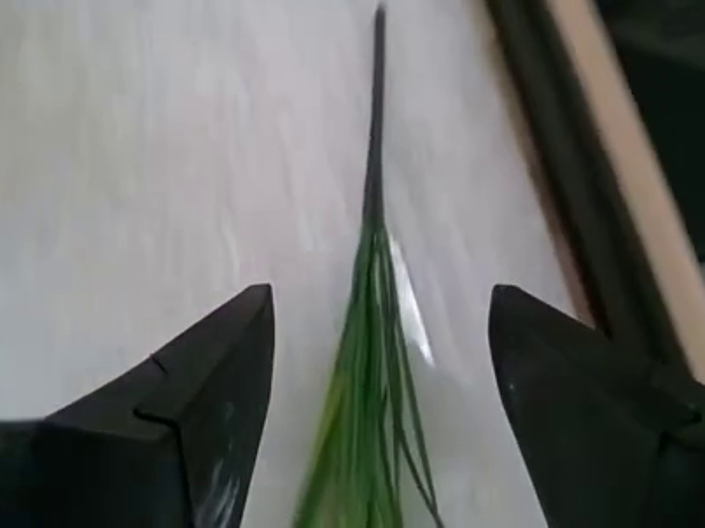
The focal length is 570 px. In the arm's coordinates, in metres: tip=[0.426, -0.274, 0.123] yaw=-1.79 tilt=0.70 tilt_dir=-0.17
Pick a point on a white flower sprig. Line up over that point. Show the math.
White flower sprig: pixel (366, 362)
Where the gripper would land: (370, 360)
Offset right in the image ≈ -0.002 m
Offset up in the image ≈ 0.000 m
Image right, in the arm's axes = (cos(yaw), sin(yaw)) = (cos(-1.79), sin(-1.79)) = (-0.217, -0.976)
Image up, in the arm's axes = (-sin(yaw), cos(yaw)) = (0.976, -0.217)
Move = offset right × image right + offset up × image up = -0.002 × (-0.217, -0.976) + 0.000 × (0.976, -0.217) = (0.000, 0.002) m
Target = tip + move = (0.426, -0.274) + (0.000, 0.002) = (0.426, -0.272) m
Length of the move = √(0.000² + 0.002²) = 0.002 m
Lined up to begin with (within 0.02 m)? 0.002 < 0.02, so yes
